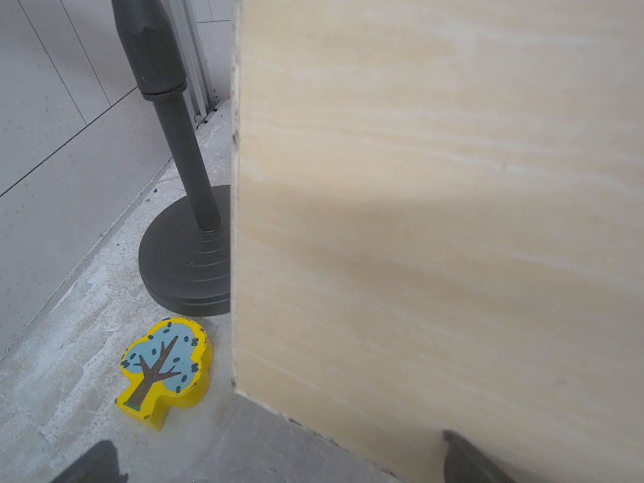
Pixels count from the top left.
The distance between the lens and the yellow tree-shaped wooden block near <162, 373> is 18.6 centimetres.
The spot at <448, 22> appears at a camera distance of 7.0 centimetres.
Measured from the camera, the closer of the spot at <305, 251> and the spot at <29, 198> is the spot at <305, 251>.
